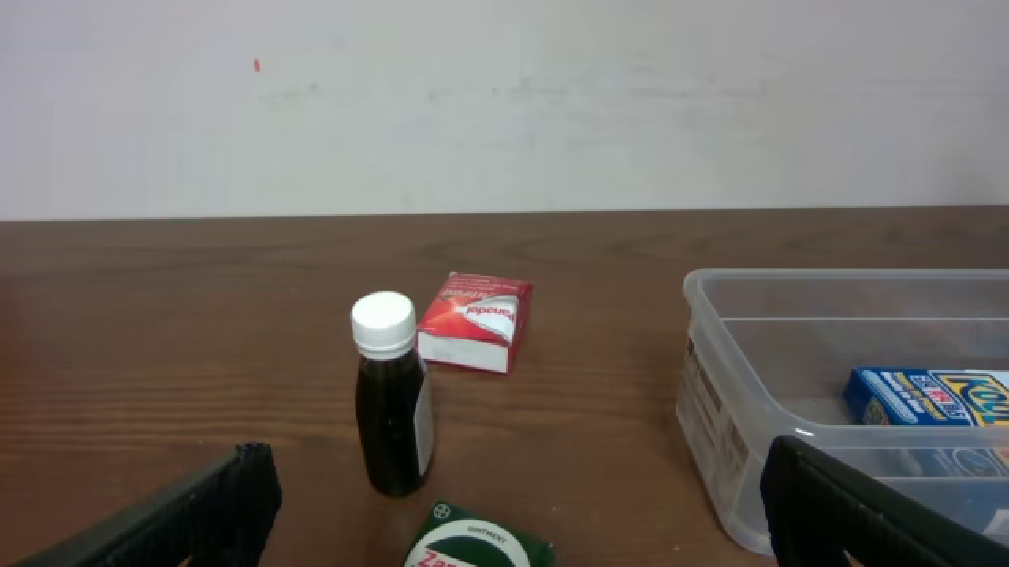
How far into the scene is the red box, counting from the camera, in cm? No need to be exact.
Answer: 37 centimetres from the camera.
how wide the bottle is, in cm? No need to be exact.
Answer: Roughly 4 centimetres.
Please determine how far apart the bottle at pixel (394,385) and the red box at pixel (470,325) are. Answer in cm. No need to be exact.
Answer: Around 12 centimetres.
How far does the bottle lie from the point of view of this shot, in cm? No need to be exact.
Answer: Maybe 25 centimetres.
